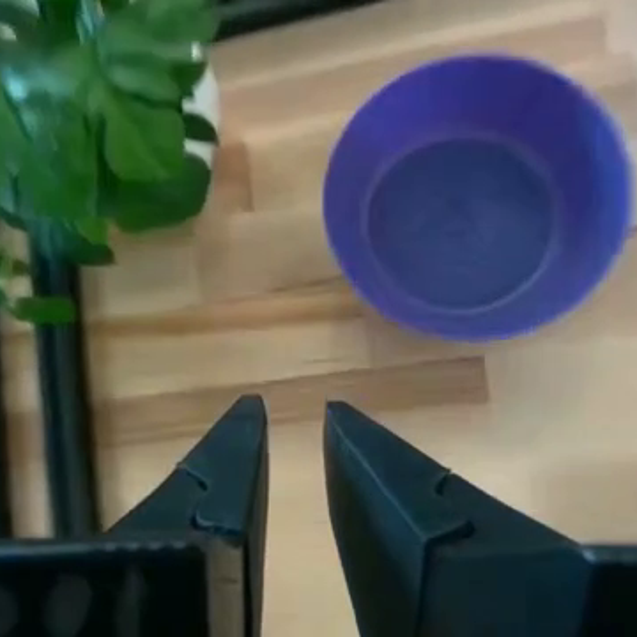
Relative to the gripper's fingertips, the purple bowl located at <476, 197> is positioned ten centimetres right, two centimetres up and eighteen centimetres forward.
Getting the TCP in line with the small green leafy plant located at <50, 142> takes seven centimetres left and five centimetres up.
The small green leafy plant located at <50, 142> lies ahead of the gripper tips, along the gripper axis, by nine centimetres.
